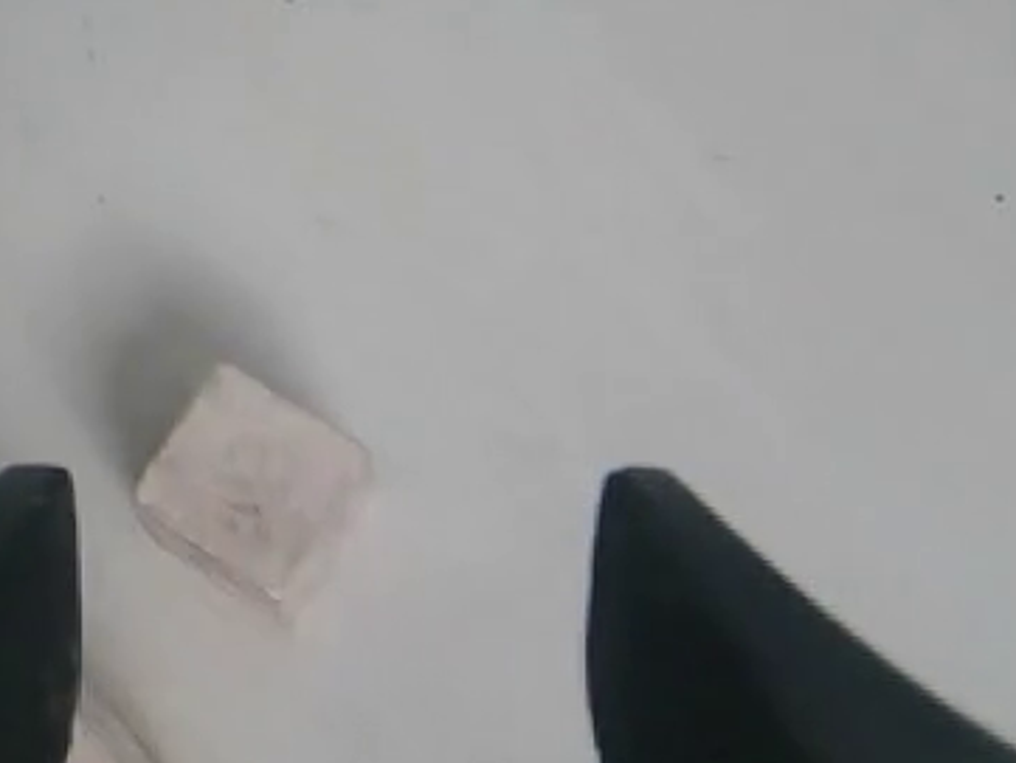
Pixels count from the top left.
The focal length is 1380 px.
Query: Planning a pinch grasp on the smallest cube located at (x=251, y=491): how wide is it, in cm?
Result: ~4.4 centimeters
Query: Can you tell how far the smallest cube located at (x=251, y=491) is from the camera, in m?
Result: ~0.304 meters
